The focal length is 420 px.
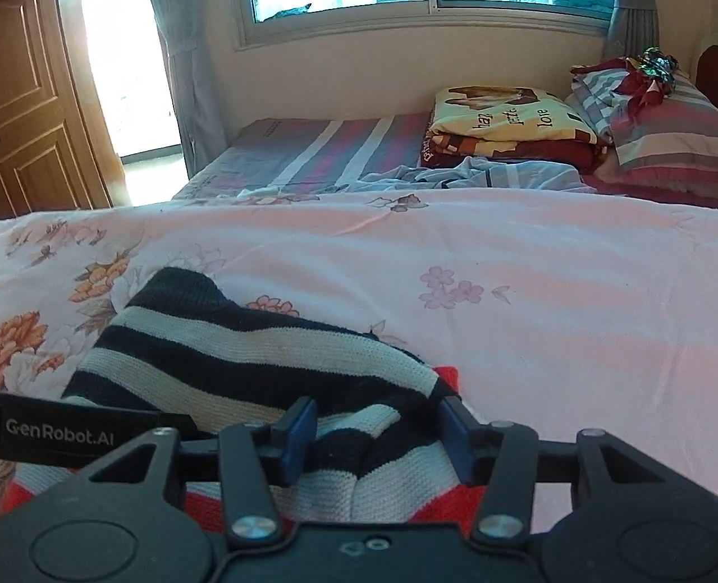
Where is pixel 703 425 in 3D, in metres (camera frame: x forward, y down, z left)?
(0.147, 0.065, -0.170)

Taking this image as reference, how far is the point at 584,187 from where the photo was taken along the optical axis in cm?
71.4

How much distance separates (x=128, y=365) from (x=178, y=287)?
0.194 feet

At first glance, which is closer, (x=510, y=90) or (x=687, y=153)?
(x=687, y=153)

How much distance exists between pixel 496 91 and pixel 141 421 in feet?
5.132

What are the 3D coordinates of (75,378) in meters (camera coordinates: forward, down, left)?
(0.159, 0.039, 0.133)

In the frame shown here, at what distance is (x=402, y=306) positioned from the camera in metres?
0.250

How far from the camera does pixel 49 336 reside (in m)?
0.281

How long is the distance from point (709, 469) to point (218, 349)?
236mm

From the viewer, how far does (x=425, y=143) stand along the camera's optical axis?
3.890ft

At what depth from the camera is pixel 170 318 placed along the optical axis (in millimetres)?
201

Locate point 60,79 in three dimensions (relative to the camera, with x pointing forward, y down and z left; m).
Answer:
(1.709, -1.235, 1.730)

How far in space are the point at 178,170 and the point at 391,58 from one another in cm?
199.3

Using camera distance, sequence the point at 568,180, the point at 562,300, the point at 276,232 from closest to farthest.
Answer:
the point at 562,300
the point at 276,232
the point at 568,180

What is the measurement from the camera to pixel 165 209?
403 mm

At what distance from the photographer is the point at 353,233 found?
12.57 inches

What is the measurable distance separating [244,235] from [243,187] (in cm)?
91.2

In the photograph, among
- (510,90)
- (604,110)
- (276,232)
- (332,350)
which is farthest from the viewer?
(510,90)

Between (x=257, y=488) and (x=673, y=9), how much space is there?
198.1 centimetres

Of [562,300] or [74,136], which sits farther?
[74,136]

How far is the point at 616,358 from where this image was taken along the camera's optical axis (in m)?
0.191

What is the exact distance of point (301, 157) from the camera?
4.369 ft

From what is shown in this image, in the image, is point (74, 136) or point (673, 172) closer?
point (673, 172)
